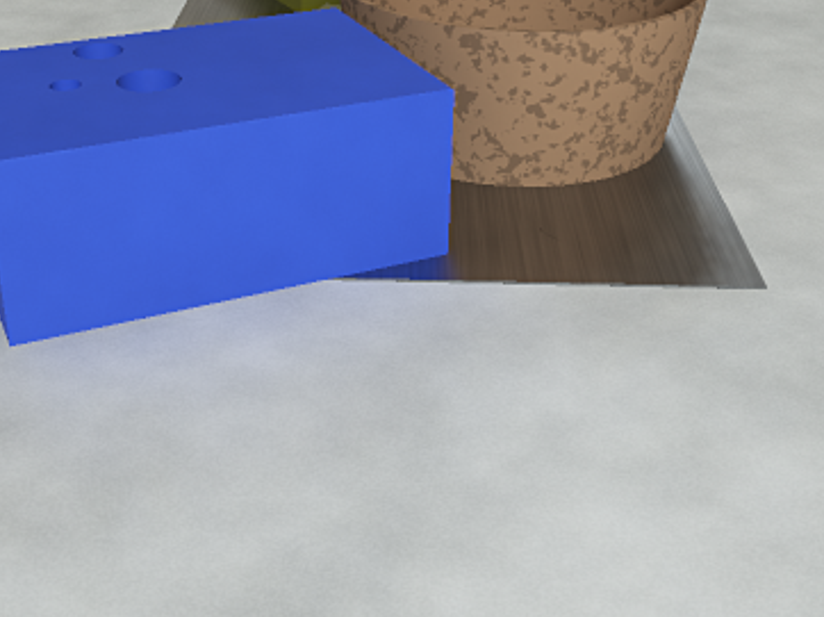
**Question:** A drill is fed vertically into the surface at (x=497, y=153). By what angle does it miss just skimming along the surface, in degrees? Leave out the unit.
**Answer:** 9

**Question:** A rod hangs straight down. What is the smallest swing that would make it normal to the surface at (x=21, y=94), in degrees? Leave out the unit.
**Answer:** 0

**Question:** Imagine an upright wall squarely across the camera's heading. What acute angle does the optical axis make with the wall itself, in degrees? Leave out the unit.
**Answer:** 59

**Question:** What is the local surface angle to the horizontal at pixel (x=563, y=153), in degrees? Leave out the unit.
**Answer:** 81

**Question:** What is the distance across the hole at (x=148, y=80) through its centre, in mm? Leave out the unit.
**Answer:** 18

